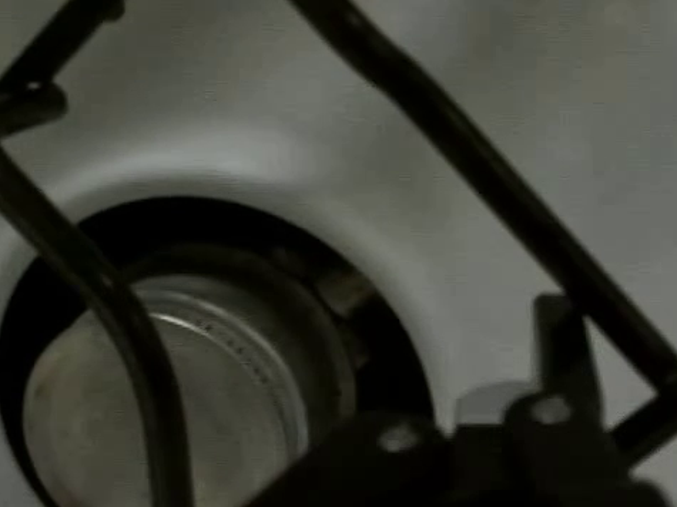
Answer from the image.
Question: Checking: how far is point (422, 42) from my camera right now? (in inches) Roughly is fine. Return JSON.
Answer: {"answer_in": 8}

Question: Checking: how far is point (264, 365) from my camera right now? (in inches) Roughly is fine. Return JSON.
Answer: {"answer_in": 9}

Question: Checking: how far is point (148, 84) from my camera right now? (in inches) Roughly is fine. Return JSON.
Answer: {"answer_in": 9}

